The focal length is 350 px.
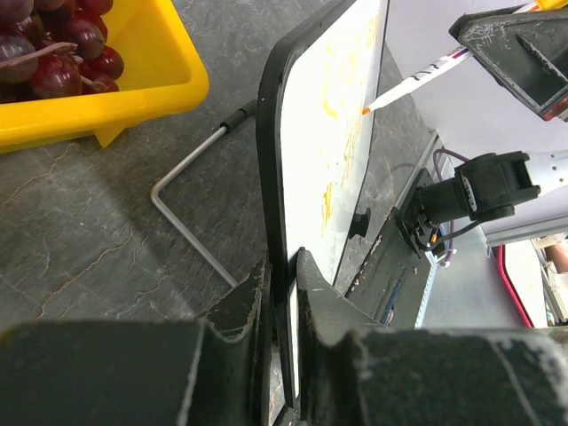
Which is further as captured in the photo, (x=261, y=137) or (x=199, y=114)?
(x=199, y=114)

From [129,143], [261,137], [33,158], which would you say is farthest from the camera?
[129,143]

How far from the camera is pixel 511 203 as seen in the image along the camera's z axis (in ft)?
1.471

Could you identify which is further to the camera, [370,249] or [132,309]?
[370,249]

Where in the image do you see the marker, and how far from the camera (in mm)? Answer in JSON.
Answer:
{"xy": [417, 82], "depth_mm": 252}

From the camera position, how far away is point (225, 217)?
26.1cm

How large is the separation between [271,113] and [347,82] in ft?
0.327

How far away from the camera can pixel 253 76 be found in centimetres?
33.5

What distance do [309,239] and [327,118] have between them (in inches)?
2.18

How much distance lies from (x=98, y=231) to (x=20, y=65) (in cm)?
8.9

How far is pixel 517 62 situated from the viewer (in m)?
0.233

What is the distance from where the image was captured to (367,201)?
1.440 feet

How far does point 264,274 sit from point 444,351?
87 mm

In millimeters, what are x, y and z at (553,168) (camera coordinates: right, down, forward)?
(351, -61, 458)

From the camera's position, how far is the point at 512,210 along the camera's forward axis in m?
0.455

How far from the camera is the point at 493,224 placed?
0.816 metres

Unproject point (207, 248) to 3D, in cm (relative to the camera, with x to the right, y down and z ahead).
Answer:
(-5.7, 2.4, 24.1)

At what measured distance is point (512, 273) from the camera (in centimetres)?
81.6
